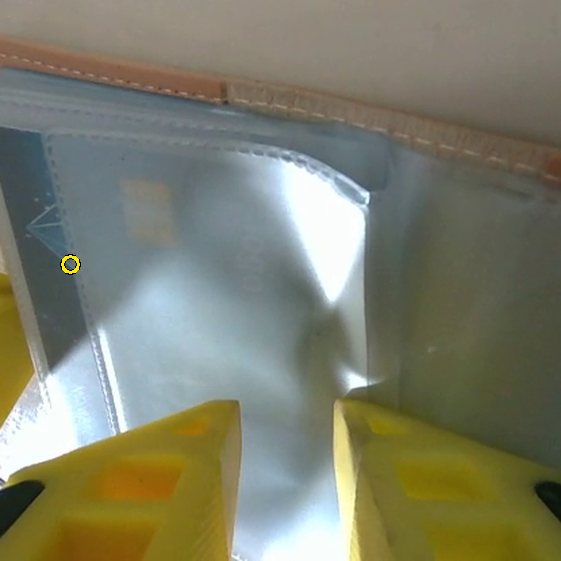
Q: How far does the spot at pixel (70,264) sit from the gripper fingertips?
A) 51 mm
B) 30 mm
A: A
